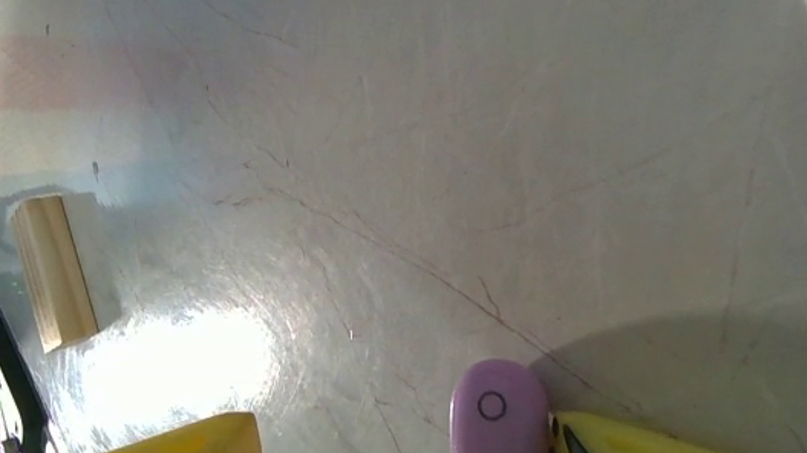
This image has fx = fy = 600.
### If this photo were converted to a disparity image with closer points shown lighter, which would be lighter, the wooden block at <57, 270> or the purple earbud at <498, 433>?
The purple earbud

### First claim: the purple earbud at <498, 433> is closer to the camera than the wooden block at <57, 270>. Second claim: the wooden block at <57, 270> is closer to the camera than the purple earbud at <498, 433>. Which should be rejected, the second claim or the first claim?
The second claim

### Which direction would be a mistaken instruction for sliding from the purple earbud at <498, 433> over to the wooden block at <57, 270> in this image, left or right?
Right

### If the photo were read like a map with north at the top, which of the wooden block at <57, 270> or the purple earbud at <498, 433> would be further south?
The purple earbud

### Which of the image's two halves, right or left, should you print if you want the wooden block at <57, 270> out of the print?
Right

